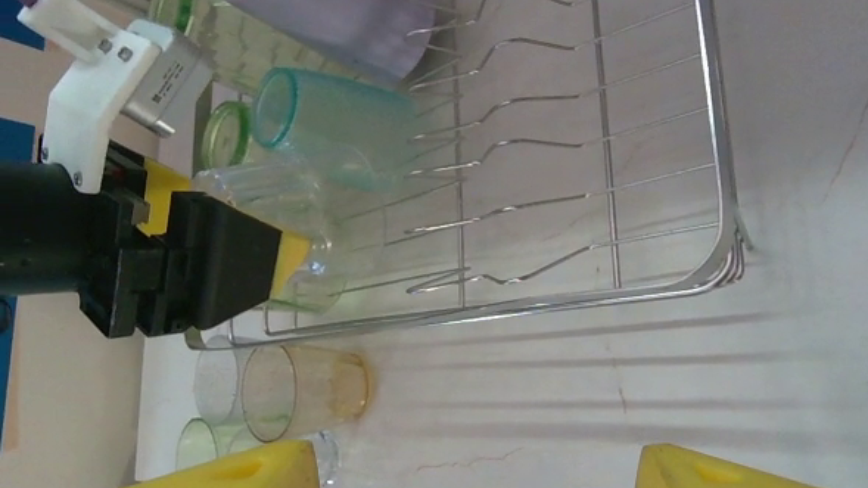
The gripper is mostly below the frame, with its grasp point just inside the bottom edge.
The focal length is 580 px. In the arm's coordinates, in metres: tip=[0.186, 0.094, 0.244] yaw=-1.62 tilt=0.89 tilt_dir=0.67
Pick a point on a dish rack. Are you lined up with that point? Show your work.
Dish rack: pixel (571, 185)
Where the gripper would land if lowered straight down: (788, 397)
Gap right in the picture ≈ -0.113 m
Gap up in the picture ≈ 0.126 m
Picture right, in the arm's axes = (cos(yaw), sin(yaw)) = (cos(-1.62), sin(-1.62)) = (-0.049, -0.999)
Picture up, in the arm's axes = (-sin(yaw), cos(yaw)) = (0.999, -0.049)
Move = gap right × picture right + gap up × picture up = -0.113 × (-0.049, -0.999) + 0.126 × (0.999, -0.049) = (0.131, 0.107) m
New position = tip + move = (0.186, 0.094) + (0.131, 0.107) = (0.317, 0.201) m
Distance to move = √(0.131² + 0.107²) = 0.169 m
Lined up (within 0.02 m)? 0.169 ≥ 0.02, so no
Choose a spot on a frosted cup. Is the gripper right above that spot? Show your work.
Frosted cup: pixel (302, 388)
Where the gripper would land if lowered straight down: (788, 397)
Gap right in the picture ≈ -0.290 m
Gap up in the picture ≈ -0.004 m
Picture right, in the arm's axes = (cos(yaw), sin(yaw)) = (cos(-1.62), sin(-1.62)) = (-0.049, -0.999)
Picture up, in the arm's axes = (-sin(yaw), cos(yaw)) = (0.999, -0.049)
Move = gap right × picture right + gap up × picture up = -0.290 × (-0.049, -0.999) + (-0.004) × (0.999, -0.049) = (0.010, 0.290) m
New position = tip + move = (0.186, 0.094) + (0.010, 0.290) = (0.196, 0.384) m
Distance to move = √(0.010² + 0.290²) = 0.290 m
Lined up (within 0.02 m)? 0.290 ≥ 0.02, so no
